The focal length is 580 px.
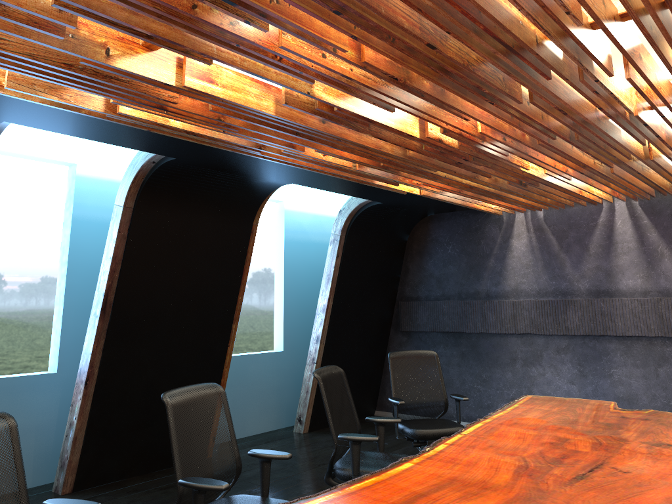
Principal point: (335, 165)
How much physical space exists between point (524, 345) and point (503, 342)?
0.30 meters

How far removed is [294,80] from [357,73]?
37cm

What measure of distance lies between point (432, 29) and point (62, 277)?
17.1 feet

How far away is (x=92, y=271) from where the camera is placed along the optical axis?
6.44 m

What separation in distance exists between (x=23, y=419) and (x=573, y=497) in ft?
17.1

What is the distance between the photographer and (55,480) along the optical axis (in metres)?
5.48

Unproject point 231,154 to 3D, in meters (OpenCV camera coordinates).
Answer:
(-0.94, -0.10, 5.20)

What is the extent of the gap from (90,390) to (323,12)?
4.70 metres

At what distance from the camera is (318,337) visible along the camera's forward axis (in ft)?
26.1

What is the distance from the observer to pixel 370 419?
4623mm

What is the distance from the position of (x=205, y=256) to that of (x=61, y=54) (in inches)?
145

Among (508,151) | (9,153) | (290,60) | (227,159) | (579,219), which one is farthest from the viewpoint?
(579,219)

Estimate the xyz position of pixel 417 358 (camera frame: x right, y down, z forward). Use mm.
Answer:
(857, 2025, 6038)

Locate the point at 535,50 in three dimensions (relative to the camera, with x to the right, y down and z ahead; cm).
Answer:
(99, -57, 285)

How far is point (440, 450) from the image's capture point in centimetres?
356

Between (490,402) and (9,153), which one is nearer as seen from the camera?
(9,153)

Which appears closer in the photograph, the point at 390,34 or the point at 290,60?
the point at 390,34

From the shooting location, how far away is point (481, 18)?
8.43ft

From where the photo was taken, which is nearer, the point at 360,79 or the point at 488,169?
the point at 360,79

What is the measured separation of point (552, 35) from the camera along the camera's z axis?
2.67m

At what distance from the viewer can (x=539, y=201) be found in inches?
284

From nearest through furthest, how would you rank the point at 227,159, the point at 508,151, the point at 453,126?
the point at 453,126 → the point at 508,151 → the point at 227,159

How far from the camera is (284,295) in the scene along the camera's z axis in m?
8.65
